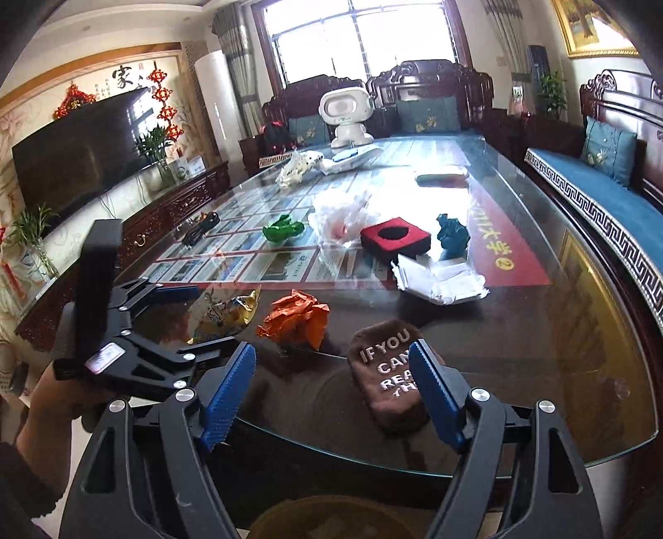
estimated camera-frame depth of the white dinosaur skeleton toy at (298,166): 0.664 metres
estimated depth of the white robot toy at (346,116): 1.007 metres
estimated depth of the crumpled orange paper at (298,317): 0.202 metres
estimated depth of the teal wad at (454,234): 0.269 metres
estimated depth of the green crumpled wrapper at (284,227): 0.372 metres
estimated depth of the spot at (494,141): 1.237 metres
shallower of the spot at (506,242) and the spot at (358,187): the spot at (506,242)
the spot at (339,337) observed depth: 0.228 metres
